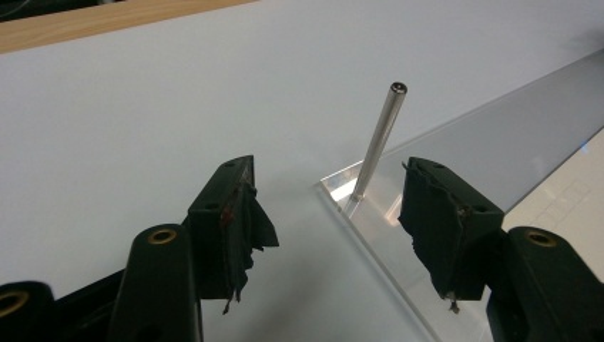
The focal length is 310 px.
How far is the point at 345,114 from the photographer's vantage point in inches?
7.81

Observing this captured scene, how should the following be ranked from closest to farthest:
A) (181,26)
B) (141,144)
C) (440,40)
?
(141,144) < (181,26) < (440,40)

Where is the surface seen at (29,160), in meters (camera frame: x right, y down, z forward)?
(-0.138, -0.005, 0.156)

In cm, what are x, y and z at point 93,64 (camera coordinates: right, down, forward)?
(-13.8, -7.0, 20.4)

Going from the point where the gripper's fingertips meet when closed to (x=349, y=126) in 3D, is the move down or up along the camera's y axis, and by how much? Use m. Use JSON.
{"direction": "up", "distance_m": 0.034}

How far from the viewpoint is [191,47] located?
0.226 m

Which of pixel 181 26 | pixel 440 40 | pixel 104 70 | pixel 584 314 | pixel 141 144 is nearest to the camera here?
pixel 584 314

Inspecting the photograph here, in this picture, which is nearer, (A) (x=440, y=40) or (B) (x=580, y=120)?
(B) (x=580, y=120)

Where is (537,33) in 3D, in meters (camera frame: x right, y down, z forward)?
(0.227, -0.131, 0.293)

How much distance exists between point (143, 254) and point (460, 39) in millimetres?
304

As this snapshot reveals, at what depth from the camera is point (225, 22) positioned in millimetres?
250

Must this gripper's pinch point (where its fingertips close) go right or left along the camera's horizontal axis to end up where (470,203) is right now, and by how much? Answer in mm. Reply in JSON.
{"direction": "right", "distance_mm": 30}

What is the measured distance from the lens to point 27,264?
4.98 inches

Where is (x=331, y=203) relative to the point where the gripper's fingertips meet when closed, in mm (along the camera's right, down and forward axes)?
(5, 10, 45)

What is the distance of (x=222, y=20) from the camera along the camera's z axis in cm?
25.2

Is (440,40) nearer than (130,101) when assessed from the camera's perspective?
No

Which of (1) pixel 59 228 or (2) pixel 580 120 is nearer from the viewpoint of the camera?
(1) pixel 59 228

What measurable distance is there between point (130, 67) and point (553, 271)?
23.7 cm

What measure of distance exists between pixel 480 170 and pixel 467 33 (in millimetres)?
165

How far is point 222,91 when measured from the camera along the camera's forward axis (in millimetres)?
201

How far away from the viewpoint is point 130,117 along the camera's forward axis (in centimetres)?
17.9

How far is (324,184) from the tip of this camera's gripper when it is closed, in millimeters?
51

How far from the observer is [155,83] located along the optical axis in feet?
0.654

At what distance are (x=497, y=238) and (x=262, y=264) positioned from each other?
9.3 cm

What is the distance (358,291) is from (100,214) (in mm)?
122

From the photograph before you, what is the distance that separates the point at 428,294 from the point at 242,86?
162 mm

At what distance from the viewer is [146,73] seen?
204 mm
